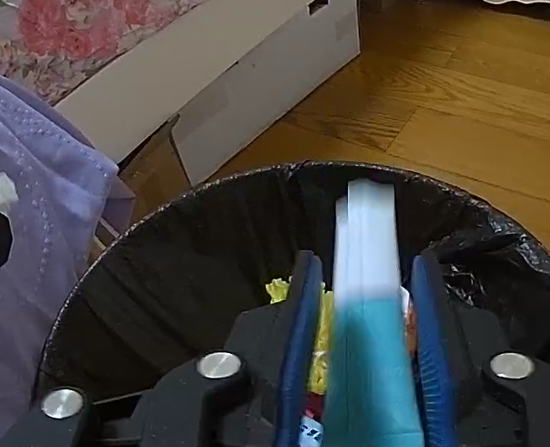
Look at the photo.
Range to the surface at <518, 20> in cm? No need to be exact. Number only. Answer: 141
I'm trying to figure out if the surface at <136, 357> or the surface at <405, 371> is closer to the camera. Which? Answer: surface at <405, 371>
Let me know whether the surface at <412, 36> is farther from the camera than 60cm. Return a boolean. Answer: True
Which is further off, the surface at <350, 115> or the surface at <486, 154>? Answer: surface at <350, 115>
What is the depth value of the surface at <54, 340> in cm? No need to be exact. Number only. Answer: 26
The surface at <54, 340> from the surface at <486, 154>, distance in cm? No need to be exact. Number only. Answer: 102
